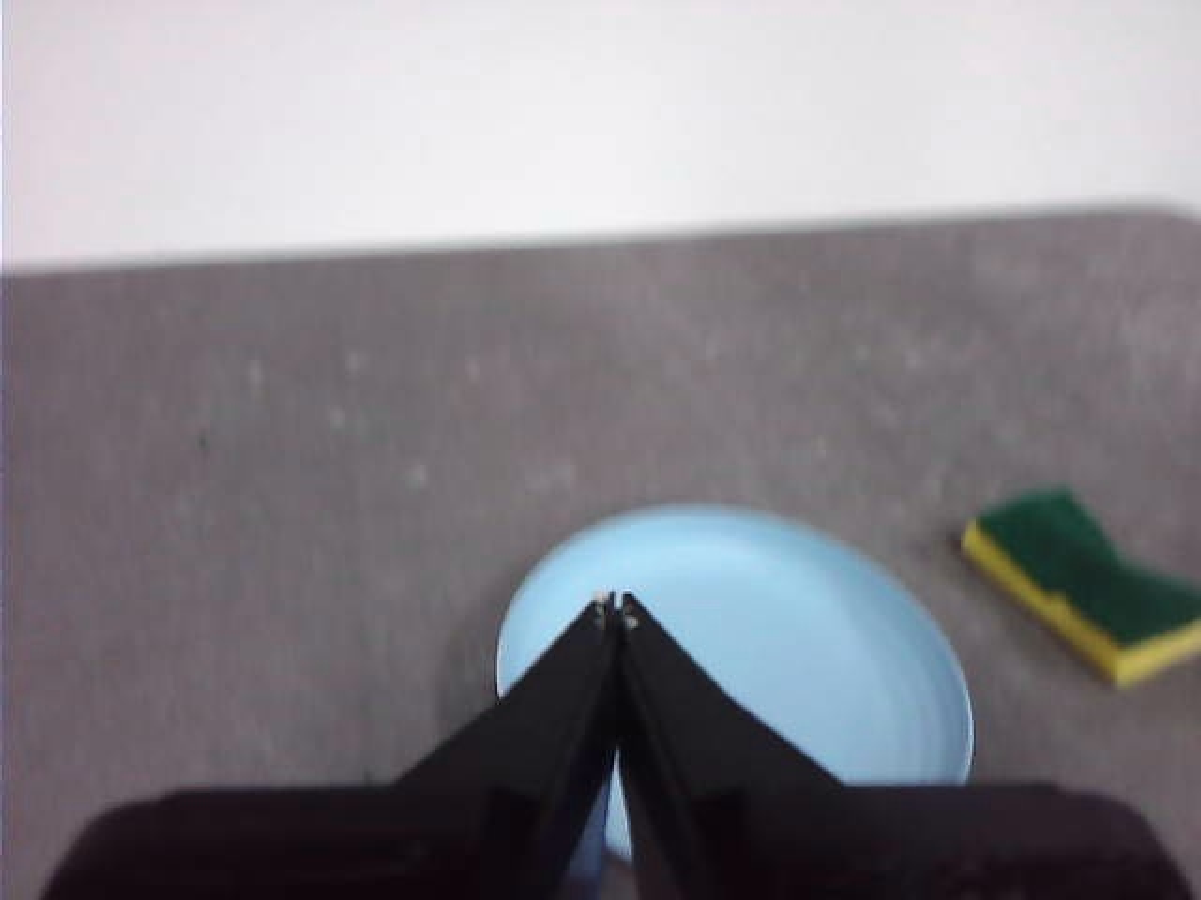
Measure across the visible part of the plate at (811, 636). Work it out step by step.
Actual size ≈ 20.4 cm
Edges: (528, 576), (966, 688)
Size in pixels = √((966 − 528)² + (688 − 576)²) = 452 px
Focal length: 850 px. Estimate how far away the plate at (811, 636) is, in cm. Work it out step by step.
Distance from the camera = focal length × actual size ÷ size in pixels = 850 × 20.4 ÷ 452 = 38.4 cm
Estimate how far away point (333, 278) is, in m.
0.707
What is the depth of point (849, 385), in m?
0.629
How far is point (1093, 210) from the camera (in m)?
1.000
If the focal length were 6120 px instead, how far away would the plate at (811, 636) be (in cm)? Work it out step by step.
Distance from the camera = focal length × actual size ÷ size in pixels = 6120 × 20.4 ÷ 452 = 276.2 cm
